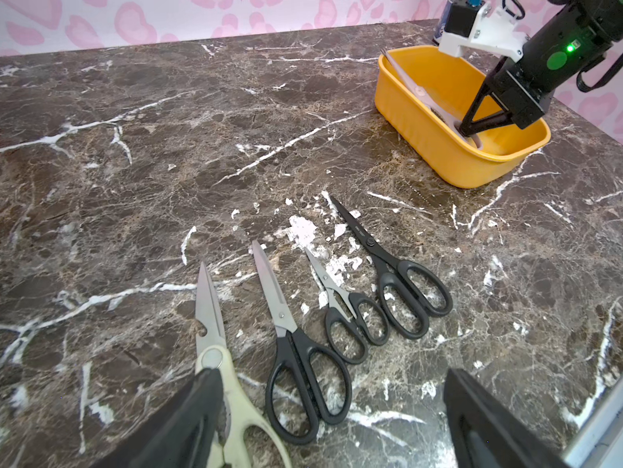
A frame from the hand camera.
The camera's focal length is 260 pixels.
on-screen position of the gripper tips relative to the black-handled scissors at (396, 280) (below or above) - Below.
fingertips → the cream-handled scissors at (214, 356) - 14.9 cm.
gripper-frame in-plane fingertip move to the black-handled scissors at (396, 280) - 6.4 cm right, 7.0 cm down.
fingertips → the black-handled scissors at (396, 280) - 17.8 cm.
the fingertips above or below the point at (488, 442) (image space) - Above.
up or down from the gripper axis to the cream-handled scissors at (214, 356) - Down.
